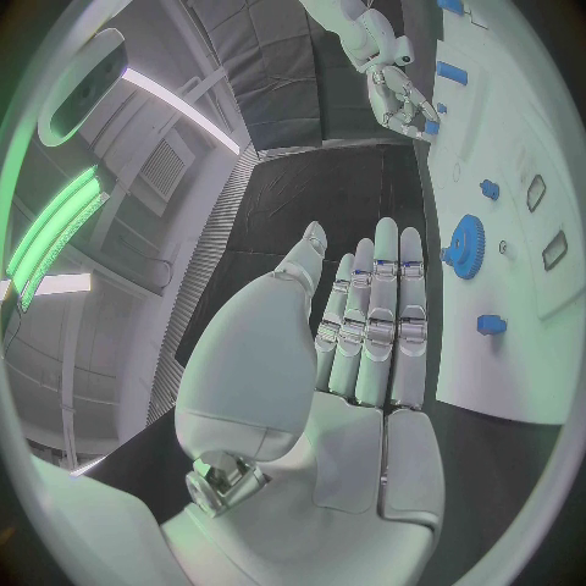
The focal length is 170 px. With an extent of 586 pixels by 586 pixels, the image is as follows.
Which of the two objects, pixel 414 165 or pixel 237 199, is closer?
pixel 414 165

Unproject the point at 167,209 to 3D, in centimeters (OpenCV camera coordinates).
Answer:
(-169.8, -91.5, 169.3)

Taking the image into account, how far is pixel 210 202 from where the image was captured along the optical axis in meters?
1.593

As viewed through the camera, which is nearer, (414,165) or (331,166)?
(414,165)

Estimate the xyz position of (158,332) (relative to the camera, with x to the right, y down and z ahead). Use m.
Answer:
(-1.425, 0.310, 1.342)

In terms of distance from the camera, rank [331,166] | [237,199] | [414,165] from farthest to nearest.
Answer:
[237,199] → [331,166] → [414,165]

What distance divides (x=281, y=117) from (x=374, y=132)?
74.3 centimetres

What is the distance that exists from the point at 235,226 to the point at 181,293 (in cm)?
73.9

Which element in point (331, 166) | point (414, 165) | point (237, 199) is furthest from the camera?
point (237, 199)

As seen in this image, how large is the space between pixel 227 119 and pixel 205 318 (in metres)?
2.715

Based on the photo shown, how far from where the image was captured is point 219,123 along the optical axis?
1.866 meters

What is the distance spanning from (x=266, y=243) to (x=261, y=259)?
9.1 centimetres

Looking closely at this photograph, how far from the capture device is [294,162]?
115.7 cm

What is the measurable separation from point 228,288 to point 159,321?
3.594 ft

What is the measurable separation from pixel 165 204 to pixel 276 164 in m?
1.602

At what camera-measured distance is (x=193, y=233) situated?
155.2cm

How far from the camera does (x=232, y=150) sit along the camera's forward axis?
5.585ft

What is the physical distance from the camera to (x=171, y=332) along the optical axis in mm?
1241

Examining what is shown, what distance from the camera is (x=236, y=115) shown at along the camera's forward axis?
6.758ft

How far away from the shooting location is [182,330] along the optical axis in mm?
1182

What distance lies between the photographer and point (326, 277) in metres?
0.802

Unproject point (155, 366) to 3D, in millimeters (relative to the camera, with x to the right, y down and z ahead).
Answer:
(-1373, 562, 1214)
